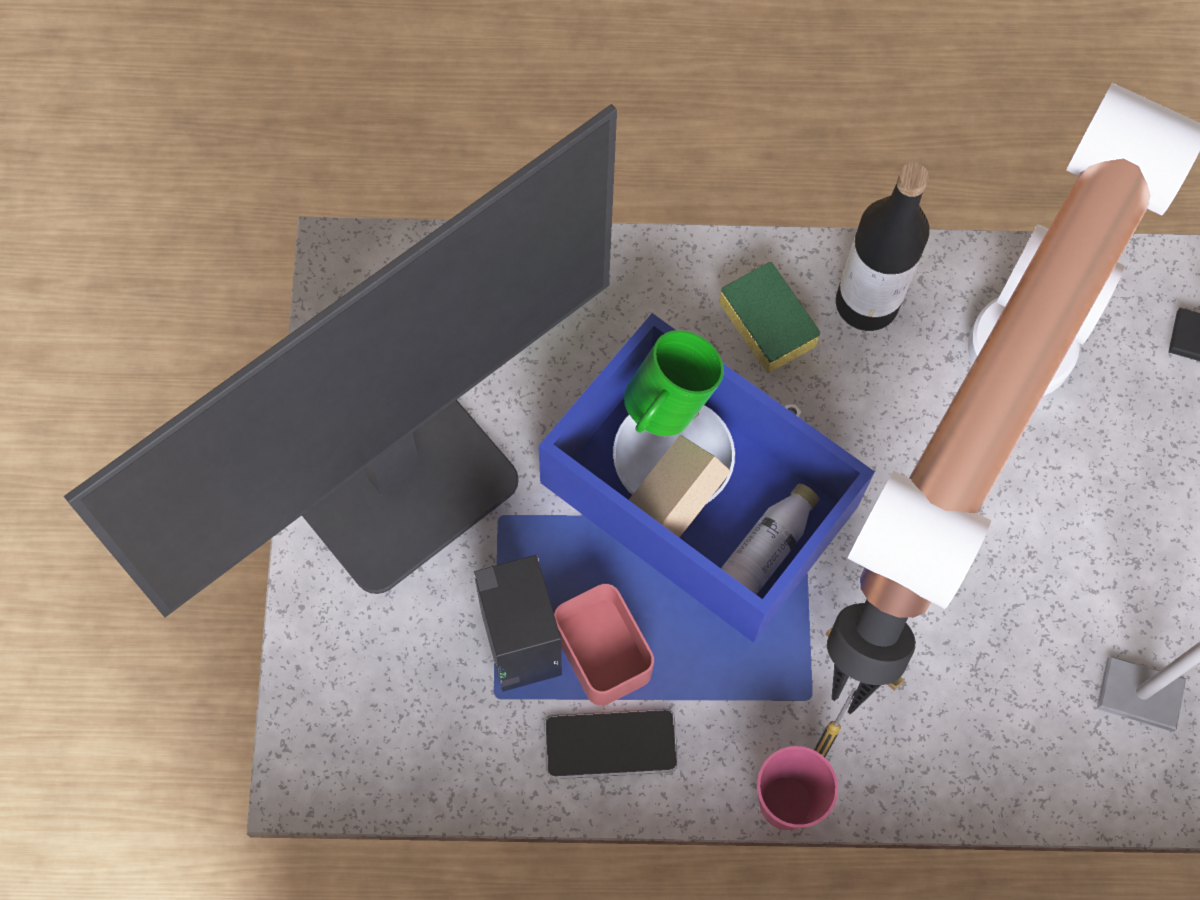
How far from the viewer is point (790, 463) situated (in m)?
1.977

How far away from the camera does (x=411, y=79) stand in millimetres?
2923

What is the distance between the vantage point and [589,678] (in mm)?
1902

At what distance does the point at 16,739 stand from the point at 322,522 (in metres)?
0.853

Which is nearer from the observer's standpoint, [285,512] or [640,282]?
[285,512]

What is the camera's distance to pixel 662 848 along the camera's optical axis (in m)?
2.487

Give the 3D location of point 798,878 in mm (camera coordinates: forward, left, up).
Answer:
(2475, -281, -607)

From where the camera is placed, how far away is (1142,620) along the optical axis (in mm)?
1939

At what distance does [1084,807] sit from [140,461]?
1.055 metres

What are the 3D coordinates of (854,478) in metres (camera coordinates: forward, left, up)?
(1.888, -0.275, -0.031)

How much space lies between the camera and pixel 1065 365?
2007 mm

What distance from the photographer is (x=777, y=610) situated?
1924 millimetres

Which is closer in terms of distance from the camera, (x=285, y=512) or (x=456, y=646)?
(x=285, y=512)

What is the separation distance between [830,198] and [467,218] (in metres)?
1.425

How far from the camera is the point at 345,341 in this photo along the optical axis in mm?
1558

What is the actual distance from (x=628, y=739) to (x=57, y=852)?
102.9 centimetres

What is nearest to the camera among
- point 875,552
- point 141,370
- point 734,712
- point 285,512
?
point 875,552
